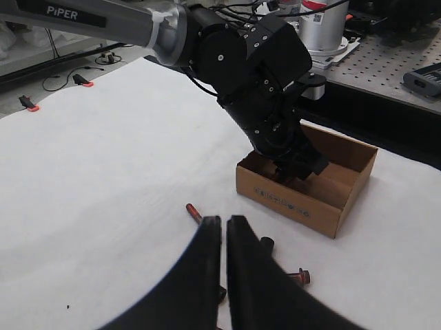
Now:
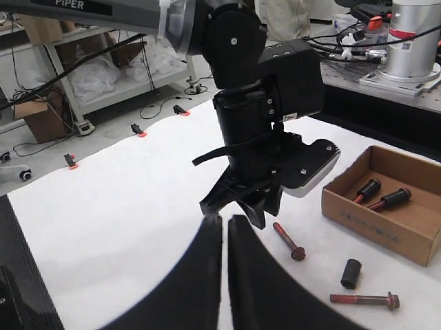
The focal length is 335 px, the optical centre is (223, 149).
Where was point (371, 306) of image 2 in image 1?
hidden
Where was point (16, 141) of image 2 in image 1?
out of view
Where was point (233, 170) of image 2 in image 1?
moved
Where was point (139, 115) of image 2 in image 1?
[41, 86]
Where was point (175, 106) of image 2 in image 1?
[75, 76]
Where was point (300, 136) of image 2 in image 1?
moved
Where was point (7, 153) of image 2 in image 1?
out of view
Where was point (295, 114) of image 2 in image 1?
moved
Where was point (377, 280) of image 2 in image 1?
[289, 256]
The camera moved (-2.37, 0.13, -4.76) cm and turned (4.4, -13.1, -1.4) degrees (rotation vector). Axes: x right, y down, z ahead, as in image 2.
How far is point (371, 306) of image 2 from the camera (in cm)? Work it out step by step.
Same point in image 1: hidden, so can't triangulate
Estimated depth ~ 39.3 cm
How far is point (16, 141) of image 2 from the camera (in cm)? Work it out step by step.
Same point in image 1: out of view, so can't triangulate
Estimated depth ~ 263.2 cm
